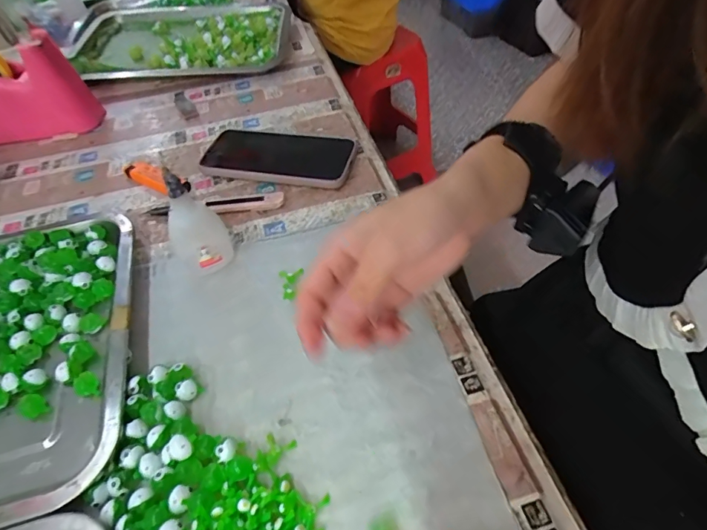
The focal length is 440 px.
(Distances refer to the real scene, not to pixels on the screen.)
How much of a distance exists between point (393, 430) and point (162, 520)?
0.142m

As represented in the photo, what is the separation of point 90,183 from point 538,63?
2.498 m

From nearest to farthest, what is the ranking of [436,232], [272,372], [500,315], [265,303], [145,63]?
[436,232], [272,372], [265,303], [500,315], [145,63]

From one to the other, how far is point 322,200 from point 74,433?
276mm

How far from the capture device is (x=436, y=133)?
1.931 meters

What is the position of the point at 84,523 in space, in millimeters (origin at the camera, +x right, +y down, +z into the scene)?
(-148, 142, 243)

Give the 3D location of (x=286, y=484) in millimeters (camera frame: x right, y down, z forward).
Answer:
(-39, 129, 259)

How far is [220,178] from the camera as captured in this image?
18.60 inches

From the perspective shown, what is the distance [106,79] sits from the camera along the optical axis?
0.616 m

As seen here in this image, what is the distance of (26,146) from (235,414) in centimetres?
47.3

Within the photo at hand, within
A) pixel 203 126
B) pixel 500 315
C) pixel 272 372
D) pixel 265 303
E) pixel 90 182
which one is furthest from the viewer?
pixel 203 126

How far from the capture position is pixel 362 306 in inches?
9.16

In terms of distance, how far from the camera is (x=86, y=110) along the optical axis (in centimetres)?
60.2

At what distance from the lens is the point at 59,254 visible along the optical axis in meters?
0.385

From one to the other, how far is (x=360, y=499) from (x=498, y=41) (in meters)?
2.843

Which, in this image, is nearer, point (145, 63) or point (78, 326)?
point (78, 326)

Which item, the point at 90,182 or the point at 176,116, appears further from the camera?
the point at 176,116

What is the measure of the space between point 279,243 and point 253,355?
115 mm

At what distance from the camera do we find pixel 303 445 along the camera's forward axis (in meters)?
0.280

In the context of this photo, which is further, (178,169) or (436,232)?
(178,169)

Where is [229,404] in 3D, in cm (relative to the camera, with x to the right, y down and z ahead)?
(-8.6, 9.6, 30.5)

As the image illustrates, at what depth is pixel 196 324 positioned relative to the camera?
0.351 meters

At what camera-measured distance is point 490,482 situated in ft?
0.841
